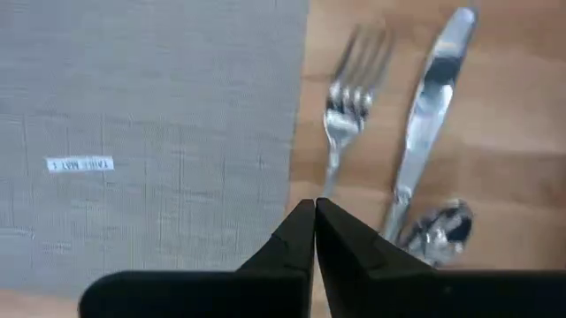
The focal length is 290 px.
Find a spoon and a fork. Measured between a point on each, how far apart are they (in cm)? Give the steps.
Spoon: at (439, 225), depth ≈ 19.3 cm
Fork: at (350, 109), depth ≈ 18.3 cm
Difference across the image ≈ 9.9 cm
Depth difference = 19.3 − 18.3 = 1.0 cm
Straight-line distance = √(difference across the image² + depth difference²) = √(9.9² + 1.0²) = 10.0 cm
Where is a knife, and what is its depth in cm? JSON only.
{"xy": [426, 115], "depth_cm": 18.1}
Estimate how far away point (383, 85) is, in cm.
17.9
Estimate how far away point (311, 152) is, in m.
0.189
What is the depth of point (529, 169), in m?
0.184
